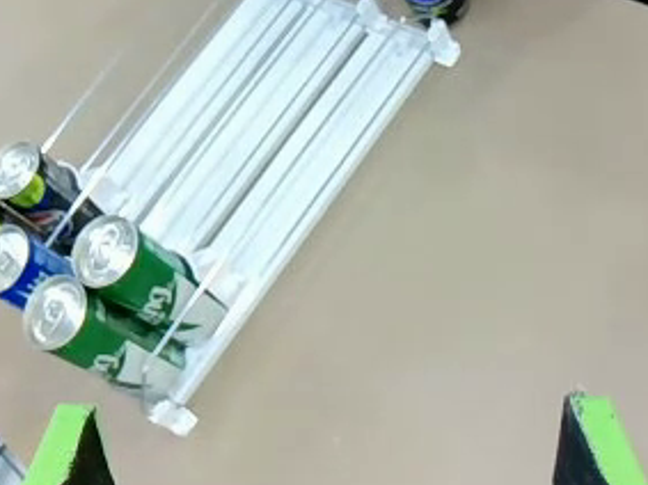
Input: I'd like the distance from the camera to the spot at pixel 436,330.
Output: 0.578 m
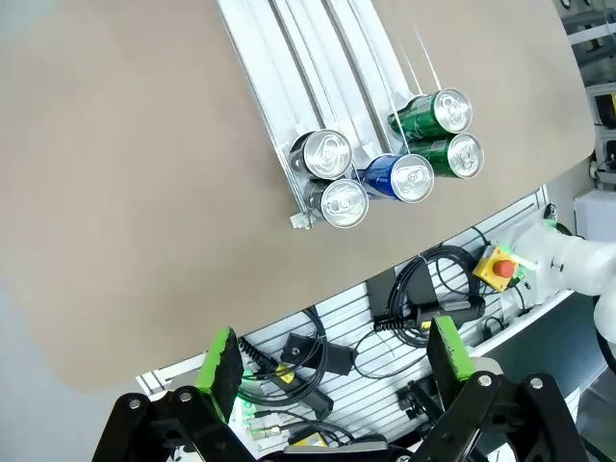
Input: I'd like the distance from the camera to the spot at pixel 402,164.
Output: 0.355 m
